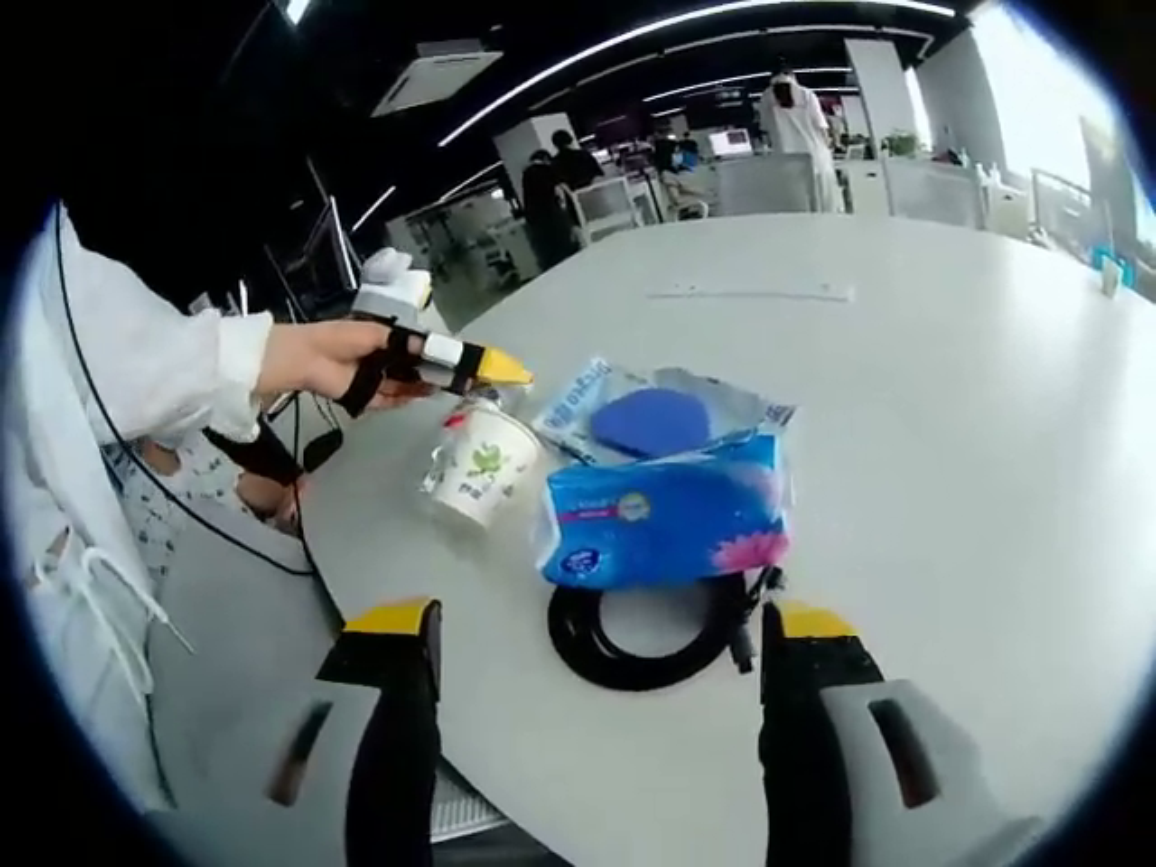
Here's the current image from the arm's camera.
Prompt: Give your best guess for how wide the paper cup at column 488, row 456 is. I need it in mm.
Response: 65

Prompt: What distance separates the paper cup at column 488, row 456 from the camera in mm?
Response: 274

